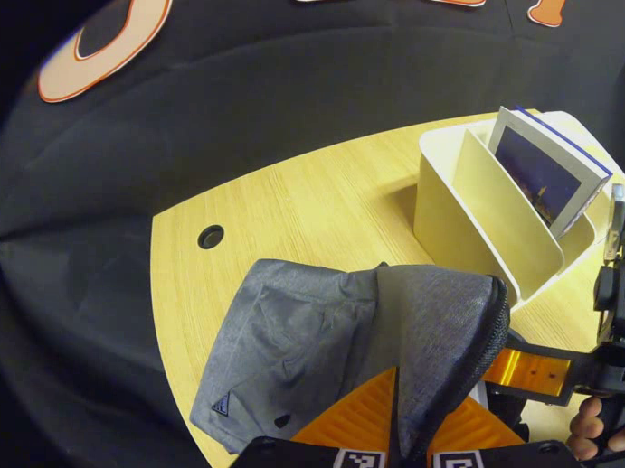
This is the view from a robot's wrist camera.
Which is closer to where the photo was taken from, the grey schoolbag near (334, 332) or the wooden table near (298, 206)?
grey schoolbag
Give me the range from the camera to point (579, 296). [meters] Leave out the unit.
0.297
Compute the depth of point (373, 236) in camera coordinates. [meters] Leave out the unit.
0.461
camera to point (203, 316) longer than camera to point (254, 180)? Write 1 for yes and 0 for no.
0
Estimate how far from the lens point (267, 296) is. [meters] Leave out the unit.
0.386
